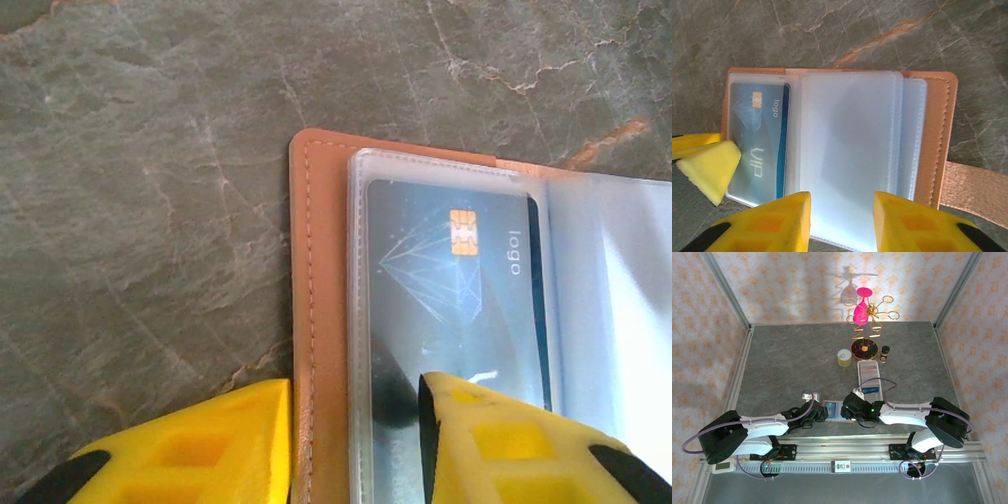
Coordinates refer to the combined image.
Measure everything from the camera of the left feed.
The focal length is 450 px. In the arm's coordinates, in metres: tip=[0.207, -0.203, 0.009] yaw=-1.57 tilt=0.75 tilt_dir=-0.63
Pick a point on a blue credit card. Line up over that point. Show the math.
Blue credit card: at (452, 289)
Going straight down, the gripper lands at: (361, 398)
Gap right in the image: about 0.022 m
Gap up in the image: about 0.022 m
Image right, in the arm's axes = (cos(yaw), sin(yaw)) = (cos(-1.57), sin(-1.57)) = (0.001, -1.000)
Image up, in the arm's axes = (-sin(yaw), cos(yaw)) = (1.000, 0.001)
Move = gap right * image right + gap up * image up = 0.022 * (0.001, -1.000) + 0.022 * (1.000, 0.001) = (0.022, -0.022) m
Goal = tip + move = (0.207, -0.203) + (0.022, -0.022) = (0.229, -0.225) m
Length of the move = sqrt(0.022^2 + (-0.022)^2) = 0.031 m
Lined up to begin with (within 0.02 m)? 0.031 >= 0.02, so no
